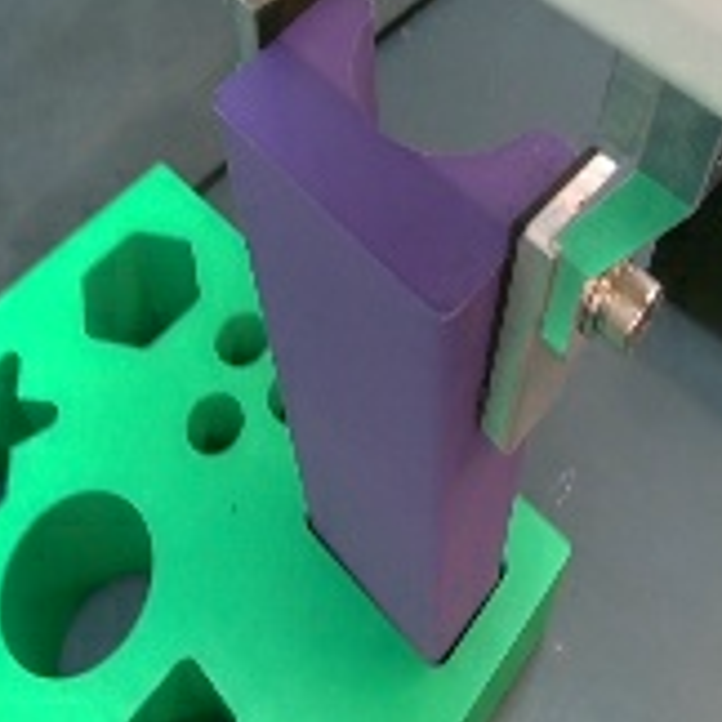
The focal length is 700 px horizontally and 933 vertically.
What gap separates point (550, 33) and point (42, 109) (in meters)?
0.307

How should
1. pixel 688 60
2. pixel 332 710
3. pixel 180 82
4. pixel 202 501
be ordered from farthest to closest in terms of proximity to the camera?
pixel 180 82
pixel 202 501
pixel 332 710
pixel 688 60

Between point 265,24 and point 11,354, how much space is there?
193mm

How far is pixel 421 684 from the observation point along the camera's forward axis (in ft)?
0.692

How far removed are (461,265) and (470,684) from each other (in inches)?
5.17

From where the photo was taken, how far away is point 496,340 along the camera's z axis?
124 millimetres

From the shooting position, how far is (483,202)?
11.8 cm

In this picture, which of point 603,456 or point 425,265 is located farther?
point 603,456

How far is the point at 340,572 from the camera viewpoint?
230mm

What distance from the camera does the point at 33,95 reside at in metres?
0.348

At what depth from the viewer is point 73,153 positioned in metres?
0.358

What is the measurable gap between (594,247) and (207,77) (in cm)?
33.2

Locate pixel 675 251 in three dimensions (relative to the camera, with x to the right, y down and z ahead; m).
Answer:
(0.148, -0.038, 0.332)

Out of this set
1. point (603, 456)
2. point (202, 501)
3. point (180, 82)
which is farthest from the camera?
point (180, 82)

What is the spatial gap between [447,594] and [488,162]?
95 millimetres

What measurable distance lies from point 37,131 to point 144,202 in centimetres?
7.4

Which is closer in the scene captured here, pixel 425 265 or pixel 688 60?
pixel 688 60

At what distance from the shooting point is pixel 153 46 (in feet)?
1.244

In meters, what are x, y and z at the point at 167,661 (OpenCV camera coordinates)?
(-0.062, 0.072, 0.217)

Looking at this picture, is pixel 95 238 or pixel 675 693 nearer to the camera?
pixel 675 693

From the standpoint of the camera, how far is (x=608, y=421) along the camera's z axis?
31.5cm

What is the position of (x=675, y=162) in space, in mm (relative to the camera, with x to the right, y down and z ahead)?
(42, -20, 95)

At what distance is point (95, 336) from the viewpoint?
0.305 m
